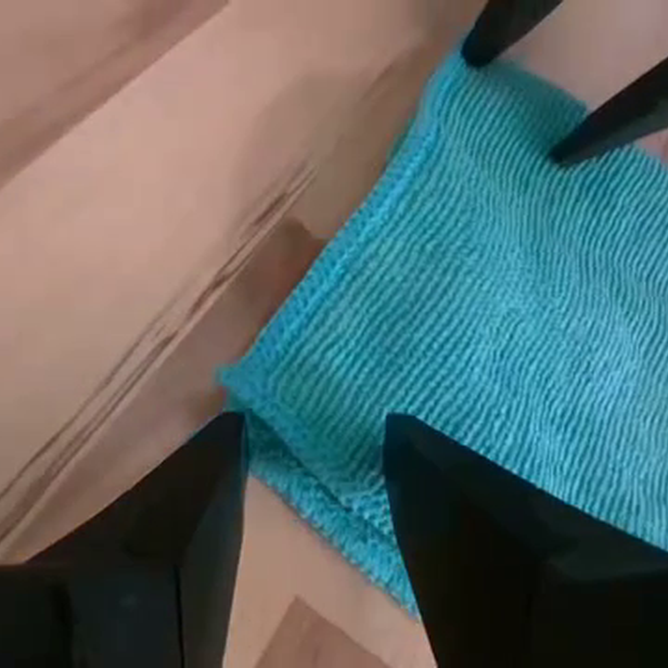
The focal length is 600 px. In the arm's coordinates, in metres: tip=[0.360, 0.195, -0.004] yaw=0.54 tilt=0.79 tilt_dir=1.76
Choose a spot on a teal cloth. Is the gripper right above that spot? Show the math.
Teal cloth: at (539, 305)
Where the gripper would land: (305, 441)
Gap right in the picture ≈ 0.062 m
Gap up in the picture ≈ 0.037 m
Picture right, in the arm's axes = (cos(yaw), sin(yaw)) = (cos(0.54), sin(0.54)) = (0.858, 0.514)
Picture up, in the arm's axes = (-sin(yaw), cos(yaw)) = (-0.514, 0.858)
Move = gap right · picture right + gap up · picture up = 0.062 · (0.858, 0.514) + 0.037 · (-0.514, 0.858) = (0.034, 0.064) m
Goal = tip + move = (0.360, 0.195) + (0.034, 0.064) = (0.394, 0.259) m
Length of the move = √(0.034² + 0.064²) = 0.072 m
Lined up (within 0.02 m)? 0.072 ≥ 0.02, so no
